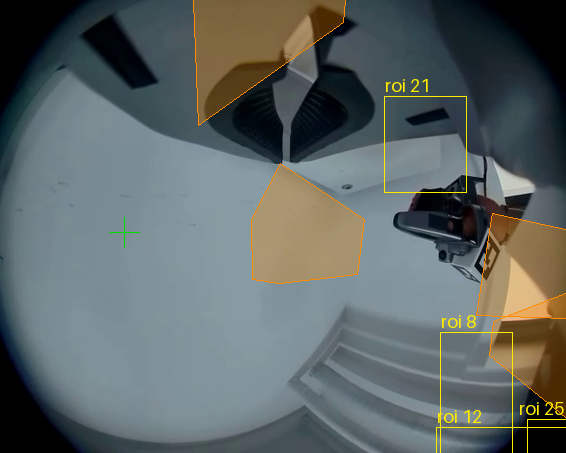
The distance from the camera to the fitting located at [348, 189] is 772 mm.
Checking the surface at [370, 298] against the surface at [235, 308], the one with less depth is the surface at [235, 308].
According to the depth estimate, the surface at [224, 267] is 484 mm from the camera.
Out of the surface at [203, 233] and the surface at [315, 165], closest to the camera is the surface at [203, 233].
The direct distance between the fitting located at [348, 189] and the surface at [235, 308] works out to 880 mm.
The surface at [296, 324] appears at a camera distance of 645 mm.
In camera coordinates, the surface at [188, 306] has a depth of 388 mm.
